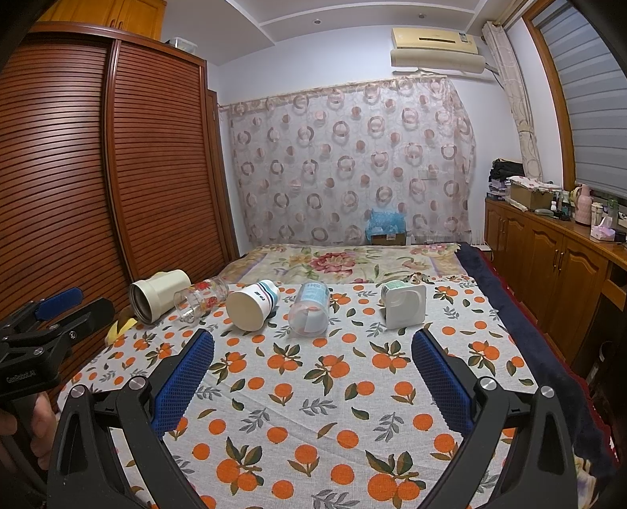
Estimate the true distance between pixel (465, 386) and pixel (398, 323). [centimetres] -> 28.4 cm
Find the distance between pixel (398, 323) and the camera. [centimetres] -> 33.3 cm
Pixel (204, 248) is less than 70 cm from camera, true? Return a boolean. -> false
